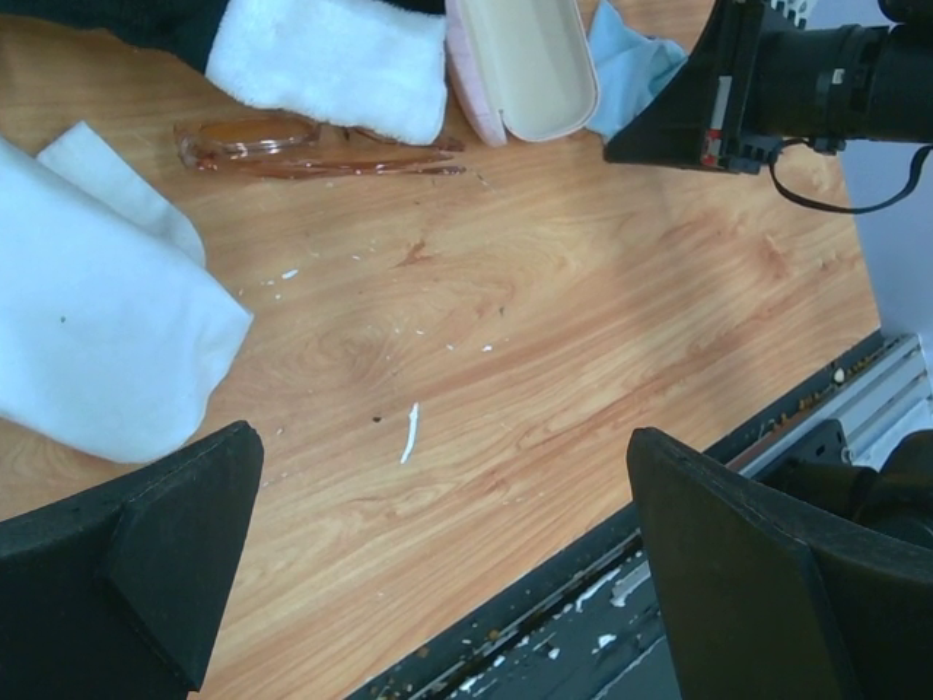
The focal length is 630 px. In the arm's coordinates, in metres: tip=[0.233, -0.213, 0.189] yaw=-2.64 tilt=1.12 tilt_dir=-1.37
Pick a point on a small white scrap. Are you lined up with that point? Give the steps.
Small white scrap: at (413, 416)
Spot straight below the gripper: (253, 442)
Error right in the image: about 0.087 m
Error up in the image: about 0.017 m
Image right, in the arm's axes = (cos(yaw), sin(yaw)) = (cos(-2.64), sin(-2.64)) = (-0.877, -0.481)
Image up, in the arm's axes = (-sin(yaw), cos(yaw)) = (0.481, -0.877)
Move = error right * image right + error up * image up = 0.087 * (-0.877, -0.481) + 0.017 * (0.481, -0.877) = (-0.068, -0.057) m
Goal = tip + move = (0.233, -0.213) + (-0.068, -0.057) = (0.165, -0.270) m
Length of the move = sqrt((-0.068)^2 + (-0.057)^2) = 0.089 m
Lined up (within 0.02 m)? 0.089 >= 0.02, so no
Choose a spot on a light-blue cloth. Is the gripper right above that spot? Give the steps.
Light-blue cloth: at (636, 59)
Spot straight below the gripper: (253, 442)
Error right in the image: about 0.241 m
Error up in the image: about 0.276 m
Image right, in the arm's axes = (cos(yaw), sin(yaw)) = (cos(-2.64), sin(-2.64)) = (-0.877, -0.481)
Image up, in the arm's axes = (-sin(yaw), cos(yaw)) = (0.481, -0.877)
Move = error right * image right + error up * image up = 0.241 * (-0.877, -0.481) + 0.276 * (0.481, -0.877) = (-0.079, -0.358) m
Goal = tip + move = (0.233, -0.213) + (-0.079, -0.358) = (0.154, -0.571) m
Length of the move = sqrt((-0.079)^2 + (-0.358)^2) = 0.367 m
Lined up (within 0.02 m)? 0.367 >= 0.02, so no
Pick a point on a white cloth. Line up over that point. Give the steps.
White cloth: at (22, 302)
Spot straight below the gripper: (253, 442)
Error right in the image: about -0.098 m
Error up in the image: about 0.047 m
Image right, in the arm's axes = (cos(yaw), sin(yaw)) = (cos(-2.64), sin(-2.64)) = (-0.877, -0.481)
Image up, in the arm's axes = (-sin(yaw), cos(yaw)) = (0.481, -0.877)
Move = error right * image right + error up * image up = -0.098 * (-0.877, -0.481) + 0.047 * (0.481, -0.877) = (0.109, 0.006) m
Goal = tip + move = (0.233, -0.213) + (0.109, 0.006) = (0.342, -0.207) m
Length of the move = sqrt(0.109^2 + 0.006^2) = 0.109 m
Lined up to begin with (within 0.02 m)? 0.109 >= 0.02, so no
